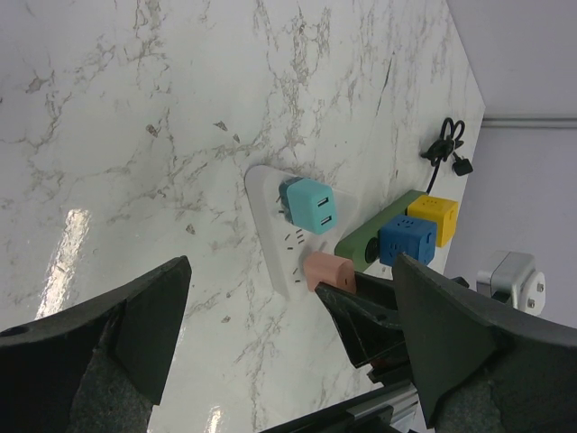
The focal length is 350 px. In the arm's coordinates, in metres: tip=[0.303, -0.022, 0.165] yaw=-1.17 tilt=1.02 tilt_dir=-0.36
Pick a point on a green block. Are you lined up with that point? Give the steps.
Green block: pixel (363, 239)
Spot straight below the gripper: (127, 214)
Gap right in the image: about 0.299 m
Gap up in the image: about -0.080 m
Image right, in the arm's axes = (cos(yaw), sin(yaw)) = (cos(-1.17), sin(-1.17)) = (0.390, -0.921)
Image up, in the arm's axes = (-sin(yaw), cos(yaw)) = (0.921, 0.390)
Move = gap right * image right + gap up * image up = 0.299 * (0.390, -0.921) + (-0.080) * (0.921, 0.390) = (0.043, -0.307) m
Target = tip + move = (0.303, -0.022) + (0.043, -0.307) = (0.346, -0.329) m
Length of the move = sqrt(0.043^2 + (-0.307)^2) = 0.310 m
Lined up (within 0.02 m)? 0.310 >= 0.02, so no
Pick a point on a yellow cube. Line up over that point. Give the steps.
Yellow cube: pixel (442, 211)
Spot straight below the gripper: (127, 214)
Gap right in the image: about 0.427 m
Gap up in the image: about -0.054 m
Image right, in the arm's axes = (cos(yaw), sin(yaw)) = (cos(-1.17), sin(-1.17)) = (0.390, -0.921)
Image up, in the arm's axes = (-sin(yaw), cos(yaw)) = (0.921, 0.390)
Move = gap right * image right + gap up * image up = 0.427 * (0.390, -0.921) + (-0.054) * (0.921, 0.390) = (0.117, -0.414) m
Target = tip + move = (0.303, -0.022) + (0.117, -0.414) = (0.420, -0.436) m
Length of the move = sqrt(0.117^2 + (-0.414)^2) = 0.430 m
Lined up to begin with (within 0.02 m)? 0.430 >= 0.02, so no
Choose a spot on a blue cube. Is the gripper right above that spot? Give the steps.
Blue cube: pixel (407, 234)
Spot straight below the gripper: (127, 214)
Gap right in the image: about 0.332 m
Gap up in the image: about -0.072 m
Image right, in the arm's axes = (cos(yaw), sin(yaw)) = (cos(-1.17), sin(-1.17)) = (0.390, -0.921)
Image up, in the arm's axes = (-sin(yaw), cos(yaw)) = (0.921, 0.390)
Move = gap right * image right + gap up * image up = 0.332 * (0.390, -0.921) + (-0.072) * (0.921, 0.390) = (0.063, -0.334) m
Target = tip + move = (0.303, -0.022) + (0.063, -0.334) = (0.366, -0.356) m
Length of the move = sqrt(0.063^2 + (-0.334)^2) = 0.340 m
Lined up (within 0.02 m)? 0.340 >= 0.02, so no
